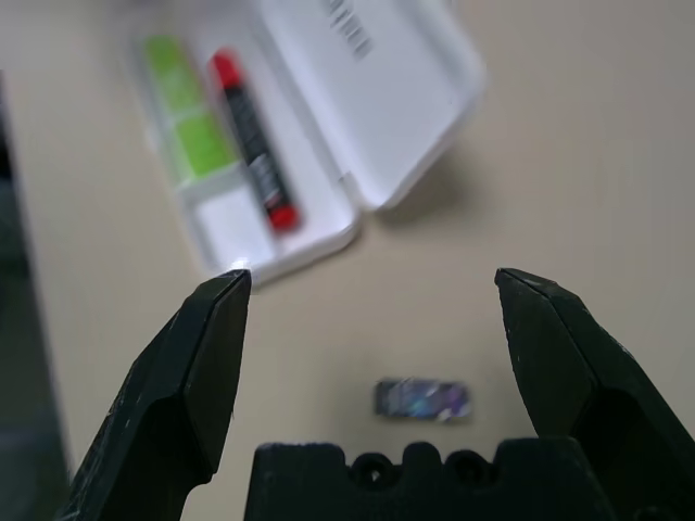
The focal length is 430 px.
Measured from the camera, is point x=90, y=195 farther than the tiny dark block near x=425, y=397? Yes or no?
yes
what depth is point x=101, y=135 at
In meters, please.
~0.256 meters
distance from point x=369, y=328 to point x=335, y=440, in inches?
~2.2 inches
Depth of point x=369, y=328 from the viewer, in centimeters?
~21.8 centimeters
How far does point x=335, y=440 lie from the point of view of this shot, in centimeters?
~20.0 centimeters
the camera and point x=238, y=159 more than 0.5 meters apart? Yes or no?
no
